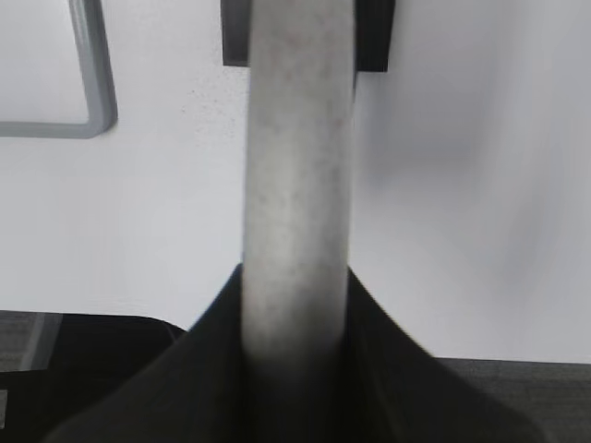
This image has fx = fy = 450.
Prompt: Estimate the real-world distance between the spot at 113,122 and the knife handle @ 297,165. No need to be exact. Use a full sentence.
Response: Between the spot at 113,122 and the knife handle @ 297,165, the distance is 191 mm.

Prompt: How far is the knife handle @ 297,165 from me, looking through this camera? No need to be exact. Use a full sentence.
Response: The depth of the knife handle @ 297,165 is 78 mm.

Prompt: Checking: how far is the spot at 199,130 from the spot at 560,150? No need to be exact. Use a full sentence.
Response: The vector from the spot at 199,130 to the spot at 560,150 has a length of 192 mm.

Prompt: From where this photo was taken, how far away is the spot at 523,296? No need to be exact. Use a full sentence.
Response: The distance between the lens and the spot at 523,296 is 288 mm.

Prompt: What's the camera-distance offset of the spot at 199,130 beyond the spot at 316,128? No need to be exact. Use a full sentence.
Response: Measured from the camera, the spot at 199,130 sits behind the spot at 316,128 by 164 mm.

